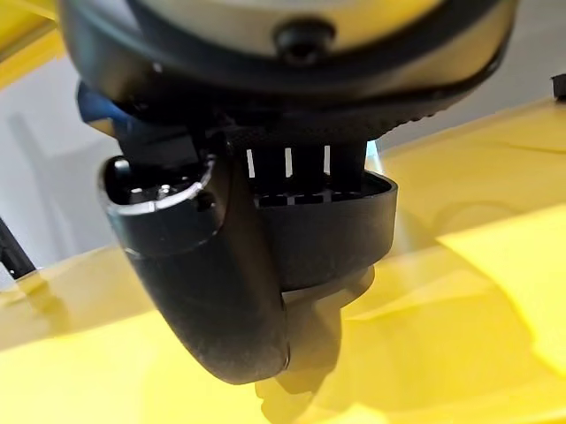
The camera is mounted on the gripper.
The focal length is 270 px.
Query: From where the camera sits, does the point at (364,133) lie nearer than the point at (379,295)?
Result: yep
Query: Report the point-to-point distance between the point at (401,73) and the point at (356,368). (in inches) A rough figure will do. Just the number.
Result: 4
Query: depth of the point at (355,259)
(in inches) A rough figure will do. Just the number.
Result: 4
Query: How far is the point at (355,259) from the point at (294,260)? (in inches) A rough figure will do. Just the number.
Result: 1
Query: Give the 3D distance separating the point at (179,295) and the point at (379,295). (in inches) A rough figure will do. Just the number.
Result: 4
Query: Which is nearest the camera out of the point at (179,295) and the point at (294,260)?
Result: point at (179,295)
Query: For the point at (401,73) and the point at (356,368), whose distance to the camera is larger?
Result: point at (356,368)
